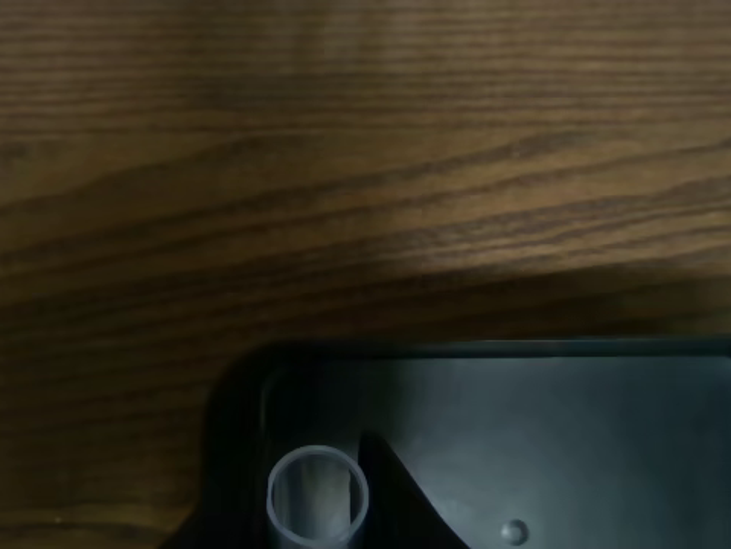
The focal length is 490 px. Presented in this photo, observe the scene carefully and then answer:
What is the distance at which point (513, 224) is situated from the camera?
177 mm

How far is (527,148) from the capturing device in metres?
0.180

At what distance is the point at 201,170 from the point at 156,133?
0.021 m

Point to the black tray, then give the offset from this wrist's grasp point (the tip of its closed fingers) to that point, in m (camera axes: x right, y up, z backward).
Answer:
(600,443), offset (0.088, -0.020, -0.076)

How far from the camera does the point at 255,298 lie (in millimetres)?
165

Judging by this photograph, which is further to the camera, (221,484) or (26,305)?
(26,305)

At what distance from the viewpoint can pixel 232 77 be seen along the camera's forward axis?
0.562ft

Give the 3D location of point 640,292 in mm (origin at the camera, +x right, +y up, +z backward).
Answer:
(94, -6, -179)

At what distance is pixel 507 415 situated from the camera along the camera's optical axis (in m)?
0.169

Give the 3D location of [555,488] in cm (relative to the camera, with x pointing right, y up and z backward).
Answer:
(6.2, -7.1, -16.9)

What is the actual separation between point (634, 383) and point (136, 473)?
0.555 ft

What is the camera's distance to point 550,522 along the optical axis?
0.167 metres

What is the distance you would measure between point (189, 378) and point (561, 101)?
0.532 ft

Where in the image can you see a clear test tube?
[320,496]

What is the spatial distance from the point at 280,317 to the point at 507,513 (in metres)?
0.098

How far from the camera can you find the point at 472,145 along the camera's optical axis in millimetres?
178

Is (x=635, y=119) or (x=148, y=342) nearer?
(x=148, y=342)

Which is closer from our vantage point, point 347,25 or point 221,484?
point 221,484

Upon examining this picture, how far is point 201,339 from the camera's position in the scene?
161 millimetres
